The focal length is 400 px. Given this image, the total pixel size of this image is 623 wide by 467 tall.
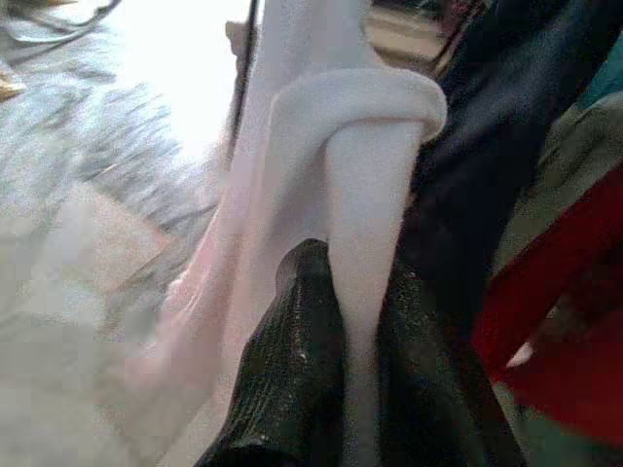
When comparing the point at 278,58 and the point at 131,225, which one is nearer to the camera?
the point at 278,58

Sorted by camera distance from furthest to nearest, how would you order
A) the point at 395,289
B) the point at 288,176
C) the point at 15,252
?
the point at 15,252, the point at 288,176, the point at 395,289

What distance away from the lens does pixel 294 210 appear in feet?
0.297

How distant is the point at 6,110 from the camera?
3.445ft

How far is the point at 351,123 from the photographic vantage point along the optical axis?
0.239 feet

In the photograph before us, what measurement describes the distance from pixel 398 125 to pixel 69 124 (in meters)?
1.222

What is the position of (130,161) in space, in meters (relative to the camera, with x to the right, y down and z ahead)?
(-0.463, -0.175, 1.006)

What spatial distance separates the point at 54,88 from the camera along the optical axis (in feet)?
3.770

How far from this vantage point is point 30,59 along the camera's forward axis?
1.218 m

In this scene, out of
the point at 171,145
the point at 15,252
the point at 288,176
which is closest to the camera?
the point at 288,176

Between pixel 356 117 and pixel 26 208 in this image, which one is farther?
pixel 26 208

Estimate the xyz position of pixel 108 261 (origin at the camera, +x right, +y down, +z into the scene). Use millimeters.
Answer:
(-419, 66, 809)

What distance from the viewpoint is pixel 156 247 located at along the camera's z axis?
0.849 metres

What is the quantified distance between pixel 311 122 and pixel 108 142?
1118 millimetres

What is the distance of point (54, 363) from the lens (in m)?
0.662

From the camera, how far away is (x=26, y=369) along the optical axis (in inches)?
25.57

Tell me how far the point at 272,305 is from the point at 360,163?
1.15 inches

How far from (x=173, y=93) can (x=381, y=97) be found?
4.294 feet

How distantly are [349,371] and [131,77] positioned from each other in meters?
1.420

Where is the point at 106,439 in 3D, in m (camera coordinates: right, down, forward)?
(-0.315, 0.324, 0.602)

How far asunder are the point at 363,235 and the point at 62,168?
3.554 ft

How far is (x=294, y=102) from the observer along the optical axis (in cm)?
8.1

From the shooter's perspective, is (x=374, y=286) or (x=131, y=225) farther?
(x=131, y=225)
